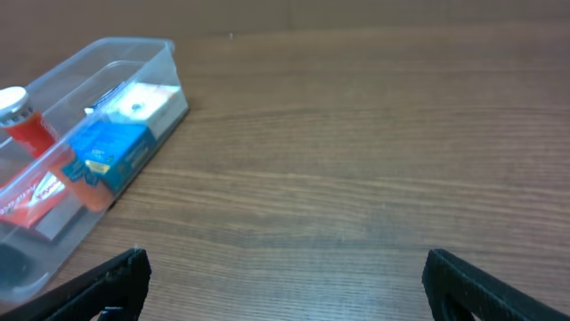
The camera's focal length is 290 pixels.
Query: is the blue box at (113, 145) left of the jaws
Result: yes
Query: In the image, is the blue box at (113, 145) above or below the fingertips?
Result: The blue box at (113, 145) appears above the fingertips in the image.
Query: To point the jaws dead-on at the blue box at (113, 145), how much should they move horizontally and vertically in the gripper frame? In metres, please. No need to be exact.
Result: Move 0.20 metres to the left and 0.05 metres down.
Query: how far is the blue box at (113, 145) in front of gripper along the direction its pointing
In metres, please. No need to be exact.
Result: Something like 0.24 metres.
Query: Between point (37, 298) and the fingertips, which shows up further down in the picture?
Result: In the picture, point (37, 298) appears further down.
